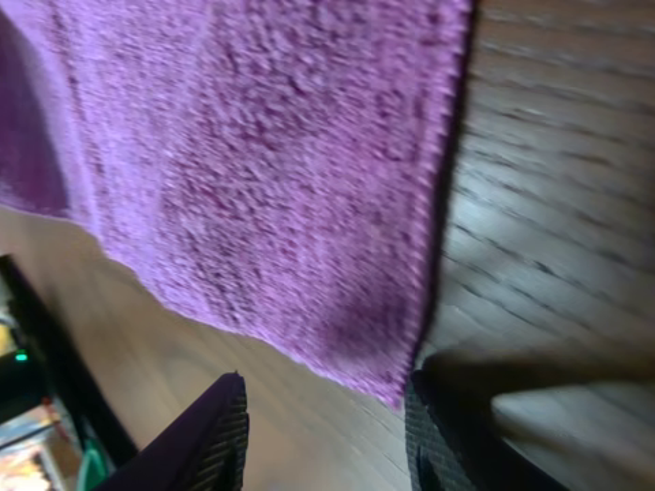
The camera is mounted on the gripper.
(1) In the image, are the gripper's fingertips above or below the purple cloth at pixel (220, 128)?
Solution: below
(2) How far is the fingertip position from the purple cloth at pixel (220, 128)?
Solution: roughly 7.0 cm
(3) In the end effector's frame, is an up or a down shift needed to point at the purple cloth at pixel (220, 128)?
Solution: up
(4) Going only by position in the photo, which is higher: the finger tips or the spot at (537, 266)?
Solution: the spot at (537, 266)
